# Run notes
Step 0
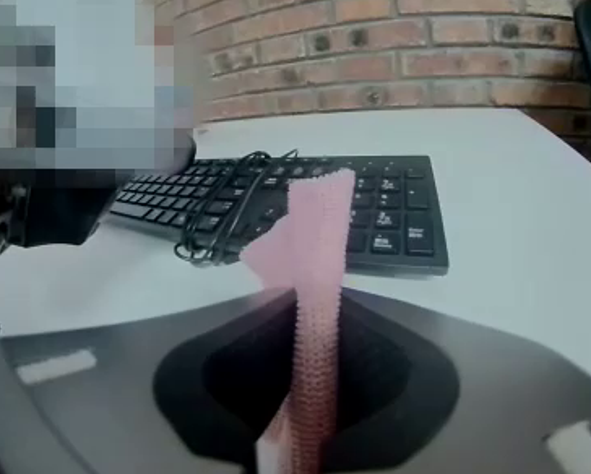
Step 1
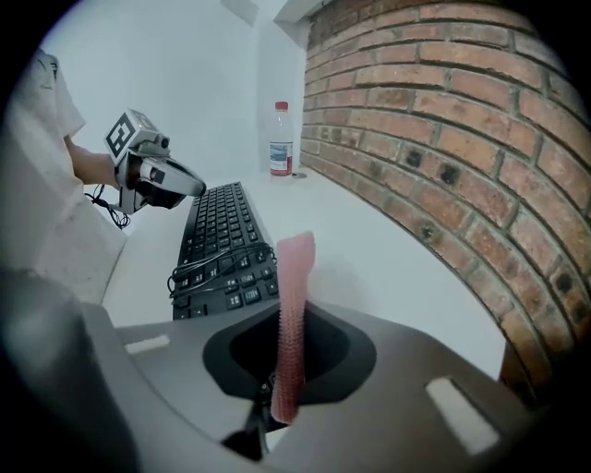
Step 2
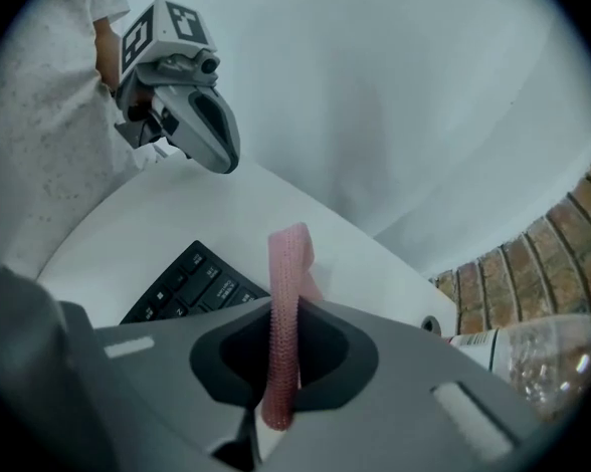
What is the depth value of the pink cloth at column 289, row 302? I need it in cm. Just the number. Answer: 8.7
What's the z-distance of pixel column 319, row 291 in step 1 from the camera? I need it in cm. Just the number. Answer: 16.4
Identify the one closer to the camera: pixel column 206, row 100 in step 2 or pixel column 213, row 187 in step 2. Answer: pixel column 206, row 100 in step 2
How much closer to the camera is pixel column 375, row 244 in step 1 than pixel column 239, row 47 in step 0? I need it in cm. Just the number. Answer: 21.2
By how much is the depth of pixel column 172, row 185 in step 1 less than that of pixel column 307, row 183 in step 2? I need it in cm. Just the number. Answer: 20.7
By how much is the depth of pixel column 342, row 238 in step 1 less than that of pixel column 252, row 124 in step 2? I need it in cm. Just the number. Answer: 7.4
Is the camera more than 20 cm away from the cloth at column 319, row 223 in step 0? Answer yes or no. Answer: No
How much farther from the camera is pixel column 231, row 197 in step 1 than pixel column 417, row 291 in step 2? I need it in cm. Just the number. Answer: 8.3
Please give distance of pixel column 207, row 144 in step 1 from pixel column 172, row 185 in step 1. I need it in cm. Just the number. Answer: 47.0
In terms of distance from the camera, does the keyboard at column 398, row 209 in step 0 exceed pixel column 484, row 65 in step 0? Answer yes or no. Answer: No
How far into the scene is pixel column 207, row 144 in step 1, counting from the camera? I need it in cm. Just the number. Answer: 46.6
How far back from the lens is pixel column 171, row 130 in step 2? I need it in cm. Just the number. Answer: 9.0
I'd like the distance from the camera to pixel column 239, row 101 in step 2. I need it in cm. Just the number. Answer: 28.7
